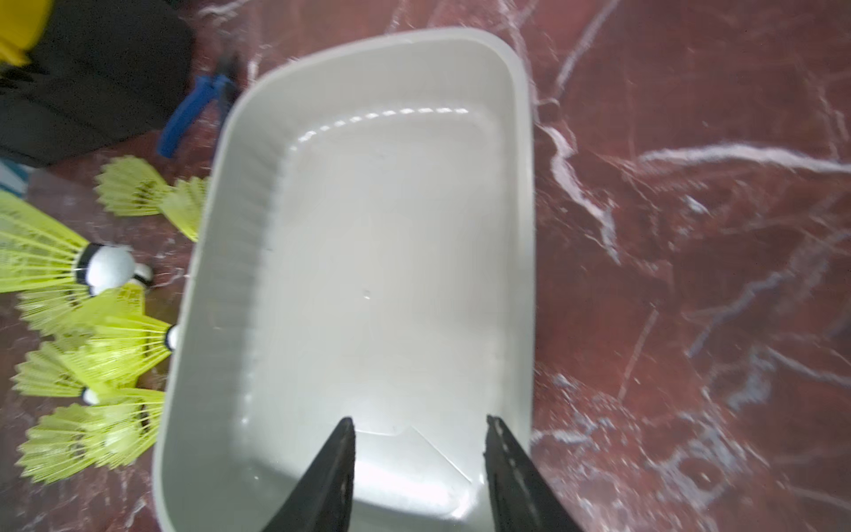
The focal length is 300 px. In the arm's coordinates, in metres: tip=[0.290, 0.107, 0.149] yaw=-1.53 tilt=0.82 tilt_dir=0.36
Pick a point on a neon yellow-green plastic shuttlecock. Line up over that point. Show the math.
Neon yellow-green plastic shuttlecock: at (66, 447)
Where the gripper would land: (477, 394)
Error right in the picture ≈ -0.380 m
Error up in the picture ≈ -0.056 m
Picture right, in the arm's axes = (cos(yaw), sin(yaw)) = (cos(-1.53), sin(-1.53)) = (0.041, -0.999)
Picture up, in the arm's axes = (-sin(yaw), cos(yaw)) = (0.999, 0.041)
Move = error right · picture right + error up · picture up = -0.380 · (0.041, -0.999) + (-0.056) · (0.999, 0.041) = (-0.072, 0.377) m
New position = tip + move = (0.290, 0.107) + (-0.072, 0.377) = (0.218, 0.484) m
Distance to move = √((-0.072)² + 0.377²) = 0.384 m
Lined up already (within 0.02 m)? 0.384 ≥ 0.02, so no
